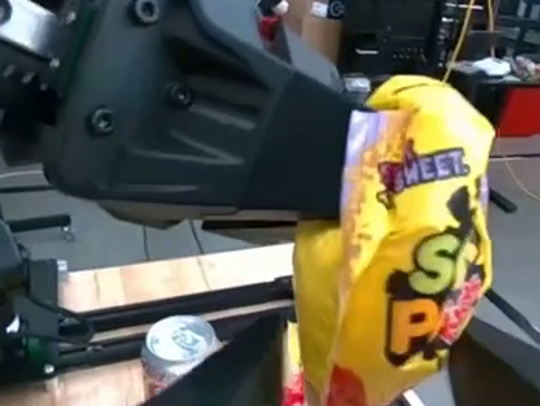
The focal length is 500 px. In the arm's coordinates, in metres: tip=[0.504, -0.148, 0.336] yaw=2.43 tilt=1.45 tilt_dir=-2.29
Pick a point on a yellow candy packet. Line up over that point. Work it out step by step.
Yellow candy packet: pixel (416, 233)
Going straight down, the gripper lands at: (373, 331)
Gap right in the image ≈ 0.001 m
Gap up in the image ≈ -0.014 m (as if seen from straight overhead; perspective puts the point's pixel above the landing spot)
Image right, in the arm's axes = (cos(yaw), sin(yaw)) = (cos(2.43), sin(2.43)) = (-0.757, 0.653)
Image up, in the arm's axes = (-sin(yaw), cos(yaw)) = (-0.653, -0.757)
Move = gap right × image right + gap up × image up = 0.001 × (-0.757, 0.653) + (-0.014) × (-0.653, -0.757) = (0.008, 0.011) m
Goal = tip + move = (0.504, -0.148) + (0.008, 0.011) = (0.512, -0.137) m
Length of the move = √(0.008² + 0.011²) = 0.014 m
Already lined up (within 0.02 m)? 0.014 < 0.02, so yes
